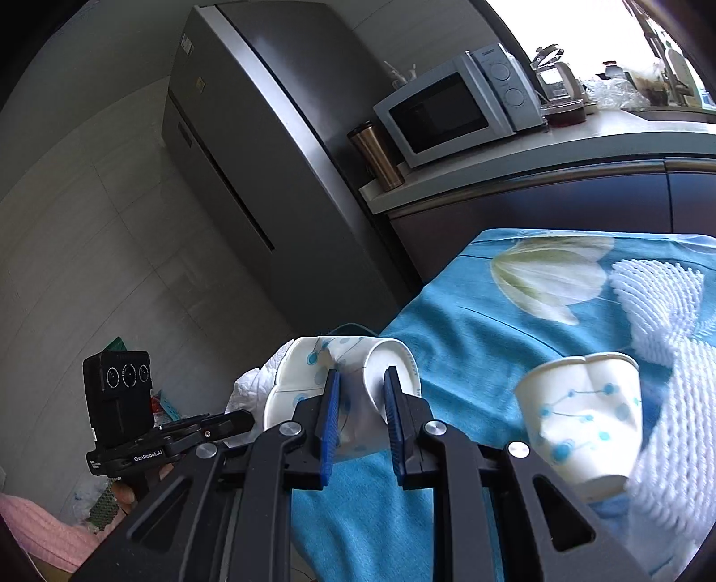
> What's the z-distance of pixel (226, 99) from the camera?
around 60.0 centimeters
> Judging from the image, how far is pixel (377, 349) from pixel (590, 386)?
around 12.3 centimeters
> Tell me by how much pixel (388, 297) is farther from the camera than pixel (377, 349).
around 71.4 centimeters
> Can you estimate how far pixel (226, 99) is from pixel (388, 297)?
around 84.4 centimeters
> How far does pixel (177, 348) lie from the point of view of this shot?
around 120.8 centimeters
